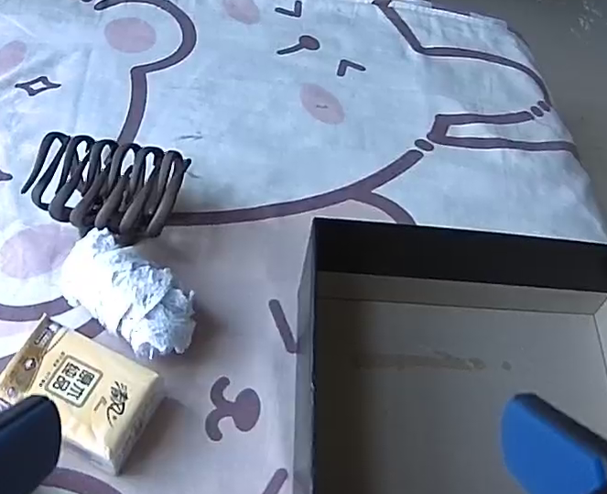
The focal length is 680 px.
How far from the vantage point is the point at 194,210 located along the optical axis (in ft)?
1.421

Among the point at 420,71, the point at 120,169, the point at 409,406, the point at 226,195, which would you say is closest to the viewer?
the point at 409,406

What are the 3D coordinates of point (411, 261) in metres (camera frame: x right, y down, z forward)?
(0.059, 0.008, 0.373)

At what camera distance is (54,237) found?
0.408m

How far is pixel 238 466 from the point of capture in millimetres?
333

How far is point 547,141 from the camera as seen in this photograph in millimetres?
521

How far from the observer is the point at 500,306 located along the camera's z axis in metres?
0.404

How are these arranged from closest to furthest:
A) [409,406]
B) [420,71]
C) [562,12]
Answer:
[409,406] → [420,71] → [562,12]

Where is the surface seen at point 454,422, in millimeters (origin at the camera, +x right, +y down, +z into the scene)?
(83, 96, 359)

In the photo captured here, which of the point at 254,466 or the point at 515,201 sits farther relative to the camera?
the point at 515,201

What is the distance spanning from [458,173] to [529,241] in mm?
130

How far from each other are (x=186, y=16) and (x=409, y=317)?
33.6cm

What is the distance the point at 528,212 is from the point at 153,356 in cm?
27.6

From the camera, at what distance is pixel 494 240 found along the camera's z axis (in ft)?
1.180

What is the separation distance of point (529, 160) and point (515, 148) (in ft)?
0.048

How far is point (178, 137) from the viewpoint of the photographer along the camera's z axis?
0.472 m

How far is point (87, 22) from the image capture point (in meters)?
0.547

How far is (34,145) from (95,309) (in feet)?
0.551

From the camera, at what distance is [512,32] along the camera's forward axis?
0.617m

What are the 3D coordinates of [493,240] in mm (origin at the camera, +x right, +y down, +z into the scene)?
(102, -3, 360)

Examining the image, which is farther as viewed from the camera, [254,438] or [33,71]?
[33,71]

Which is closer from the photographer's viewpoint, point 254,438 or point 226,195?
point 254,438

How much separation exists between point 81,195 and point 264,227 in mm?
116
